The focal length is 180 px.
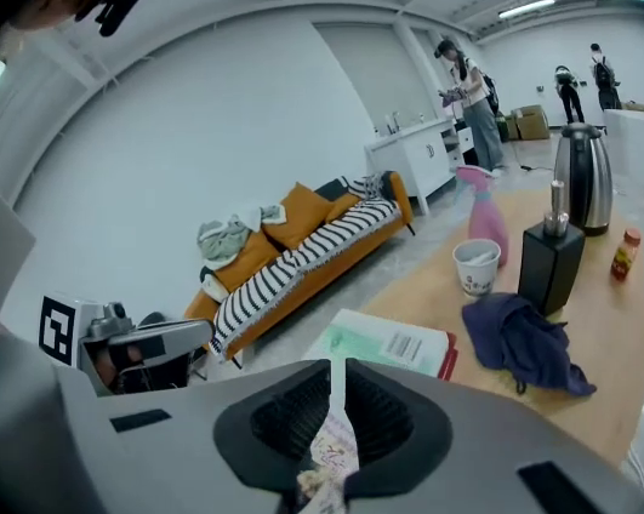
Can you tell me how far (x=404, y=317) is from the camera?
12.69 inches

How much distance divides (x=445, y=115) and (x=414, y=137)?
189.8 centimetres

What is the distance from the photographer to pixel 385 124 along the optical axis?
187.9cm

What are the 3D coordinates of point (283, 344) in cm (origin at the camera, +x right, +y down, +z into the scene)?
(-27.3, 60.2, 117.2)

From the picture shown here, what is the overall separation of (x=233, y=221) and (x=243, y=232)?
0.411 feet

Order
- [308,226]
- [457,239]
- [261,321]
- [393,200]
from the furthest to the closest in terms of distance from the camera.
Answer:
[308,226]
[393,200]
[261,321]
[457,239]

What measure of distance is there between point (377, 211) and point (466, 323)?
3.678 ft

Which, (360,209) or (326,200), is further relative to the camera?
(326,200)

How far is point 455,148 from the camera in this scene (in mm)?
1694

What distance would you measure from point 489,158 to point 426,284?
270.4cm

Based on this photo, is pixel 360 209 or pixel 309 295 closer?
pixel 309 295

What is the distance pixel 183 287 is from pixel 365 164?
2198 millimetres

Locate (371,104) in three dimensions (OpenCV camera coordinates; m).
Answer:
(0.586, -1.898, 1.878)

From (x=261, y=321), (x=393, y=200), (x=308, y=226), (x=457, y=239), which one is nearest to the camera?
(x=457, y=239)

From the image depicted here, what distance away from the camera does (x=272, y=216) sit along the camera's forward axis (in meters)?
1.433

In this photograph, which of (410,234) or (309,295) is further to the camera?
(410,234)

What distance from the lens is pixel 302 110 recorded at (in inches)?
59.59

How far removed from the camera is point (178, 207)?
52.58 inches

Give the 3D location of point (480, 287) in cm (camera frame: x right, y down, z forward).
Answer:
(25.1, 4.6, 23.0)

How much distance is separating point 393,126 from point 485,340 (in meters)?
2.346

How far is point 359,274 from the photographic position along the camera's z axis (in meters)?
1.414

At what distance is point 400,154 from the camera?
1.502 m

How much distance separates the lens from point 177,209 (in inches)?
52.54
